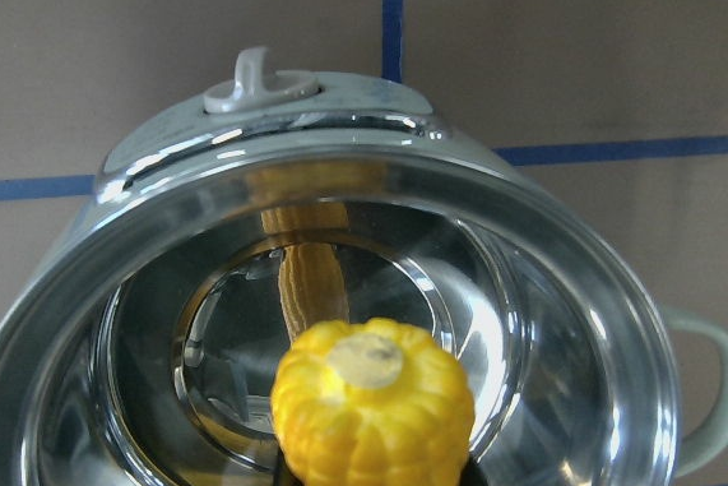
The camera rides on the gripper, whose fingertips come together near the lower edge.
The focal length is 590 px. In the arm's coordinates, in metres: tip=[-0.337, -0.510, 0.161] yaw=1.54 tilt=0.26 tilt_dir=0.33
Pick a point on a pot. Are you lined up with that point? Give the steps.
Pot: at (284, 200)
Where the gripper would land: (334, 325)
Error right in the picture: about -0.020 m
Error up in the picture: about 0.066 m
Picture right, in the arm's axes = (cos(yaw), sin(yaw)) = (cos(1.54), sin(1.54)) = (0.031, 1.000)
Picture up, in the arm's axes = (-sin(yaw), cos(yaw)) = (-1.000, 0.031)
Move = error right * picture right + error up * picture up = -0.020 * (0.031, 1.000) + 0.066 * (-1.000, 0.031) = (-0.067, -0.018) m
New position = tip + move = (-0.337, -0.510) + (-0.067, -0.018) = (-0.404, -0.528) m
Length of the move = sqrt((-0.067)^2 + (-0.018)^2) = 0.069 m
Lined up (within 0.02 m)? 0.069 >= 0.02, so no
